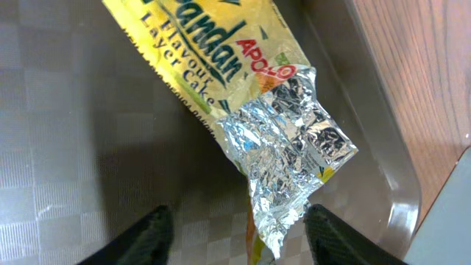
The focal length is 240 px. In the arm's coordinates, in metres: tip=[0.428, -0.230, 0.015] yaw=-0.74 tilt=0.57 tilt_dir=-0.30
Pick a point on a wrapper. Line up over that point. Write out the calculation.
Wrapper: pixel (218, 46)
Where the gripper would land: (213, 195)
Gap right in the picture ≈ -0.002 m
Gap up in the picture ≈ 0.065 m
Picture right, in the arm's axes = (cos(yaw), sin(yaw)) = (cos(-0.74), sin(-0.74)) = (0.738, -0.674)
Picture up, in the arm's axes = (-sin(yaw), cos(yaw)) = (0.674, 0.738)
Move = gap right · picture right + gap up · picture up = -0.002 · (0.738, -0.674) + 0.065 · (0.674, 0.738) = (0.042, 0.049) m
Goal = tip + move = (0.428, -0.230) + (0.042, 0.049) = (0.470, -0.181) m
Length of the move = √(0.042² + 0.049²) = 0.065 m
Lined up to begin with (within 0.02 m)? 0.065 ≥ 0.02, so no
